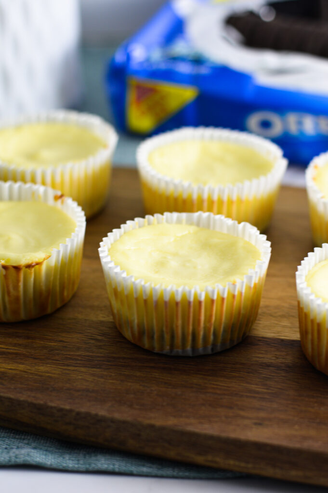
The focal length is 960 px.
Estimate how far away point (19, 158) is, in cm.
49.0
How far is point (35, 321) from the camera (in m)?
0.411
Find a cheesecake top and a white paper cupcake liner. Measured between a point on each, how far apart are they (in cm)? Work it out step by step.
Cheesecake top: pixel (184, 255), depth ≈ 40.4 cm
White paper cupcake liner: pixel (184, 304), depth ≈ 37.6 cm
Gap across the image ≈ 1.8 cm
Depth gap = 40.4 - 37.6 = 2.8 cm
Straight-line distance = √(gap across the image² + depth gap²) = √(1.8² + 2.8²) = 3.3 cm
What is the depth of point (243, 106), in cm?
56.4
